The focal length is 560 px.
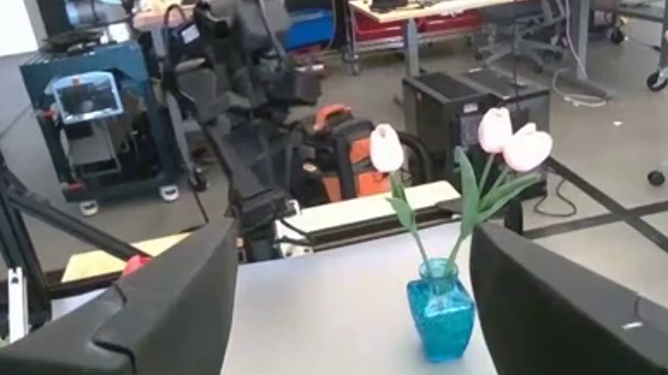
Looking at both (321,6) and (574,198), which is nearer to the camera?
(574,198)

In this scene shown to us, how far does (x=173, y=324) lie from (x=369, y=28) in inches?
173.46

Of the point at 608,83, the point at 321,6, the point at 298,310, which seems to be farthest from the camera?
the point at 321,6

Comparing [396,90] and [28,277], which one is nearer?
[28,277]

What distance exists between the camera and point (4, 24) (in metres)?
4.51

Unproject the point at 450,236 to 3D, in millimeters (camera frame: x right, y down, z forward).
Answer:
(188, 78, 930)

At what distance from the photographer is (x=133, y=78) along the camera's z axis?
8.798ft

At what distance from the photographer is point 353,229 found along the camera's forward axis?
3.210 feet

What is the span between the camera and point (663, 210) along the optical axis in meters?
2.44

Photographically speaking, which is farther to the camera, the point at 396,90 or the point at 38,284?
the point at 396,90

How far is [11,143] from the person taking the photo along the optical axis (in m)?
3.75

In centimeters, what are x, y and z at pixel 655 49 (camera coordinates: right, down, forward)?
(246.7, -107.2, 432.0)

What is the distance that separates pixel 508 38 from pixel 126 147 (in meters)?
2.99

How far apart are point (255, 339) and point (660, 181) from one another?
246.3cm

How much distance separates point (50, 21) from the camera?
4514mm

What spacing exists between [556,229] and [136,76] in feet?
6.76

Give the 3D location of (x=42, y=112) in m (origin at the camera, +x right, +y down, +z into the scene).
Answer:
(-1.436, -0.367, 2.637)

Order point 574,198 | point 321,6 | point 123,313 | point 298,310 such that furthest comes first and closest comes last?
1. point 321,6
2. point 574,198
3. point 298,310
4. point 123,313

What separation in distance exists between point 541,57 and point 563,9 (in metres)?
0.50

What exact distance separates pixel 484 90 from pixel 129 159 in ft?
6.14

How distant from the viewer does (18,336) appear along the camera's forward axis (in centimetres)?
79.8

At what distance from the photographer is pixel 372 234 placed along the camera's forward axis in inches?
38.28

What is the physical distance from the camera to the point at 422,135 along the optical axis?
2709 millimetres
